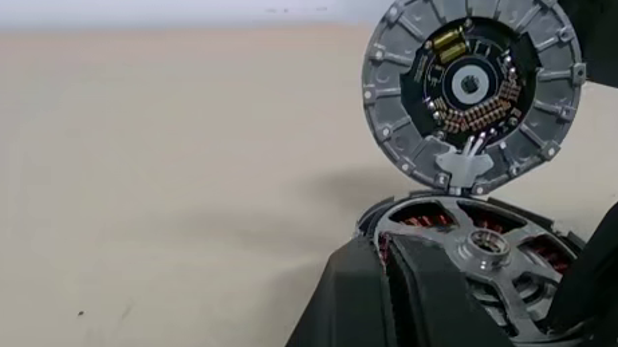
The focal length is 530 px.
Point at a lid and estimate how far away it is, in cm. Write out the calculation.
Location: (475, 73)
Edges: (374, 134), (570, 24)
Span in the image = sqrt((570 - 374)^2 + (134 - 24)^2) = 225 px
Real span ≈ 6.6 cm
Depth = focal length * real span / span in the image = 530 * 6.6 / 225 = 15.5 cm
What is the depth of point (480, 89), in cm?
16.3
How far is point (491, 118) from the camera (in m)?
0.166
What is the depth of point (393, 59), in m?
0.160
